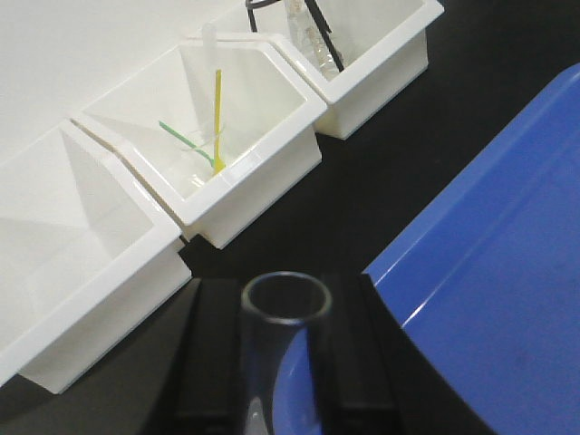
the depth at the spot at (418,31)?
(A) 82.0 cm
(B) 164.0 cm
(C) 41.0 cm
C

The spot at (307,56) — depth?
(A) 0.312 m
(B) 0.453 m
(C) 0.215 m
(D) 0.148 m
B

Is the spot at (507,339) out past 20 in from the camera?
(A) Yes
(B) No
B

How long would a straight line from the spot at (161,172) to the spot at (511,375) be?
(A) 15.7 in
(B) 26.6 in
A

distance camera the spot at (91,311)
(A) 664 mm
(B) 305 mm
B

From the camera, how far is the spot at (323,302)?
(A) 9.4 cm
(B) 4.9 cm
A

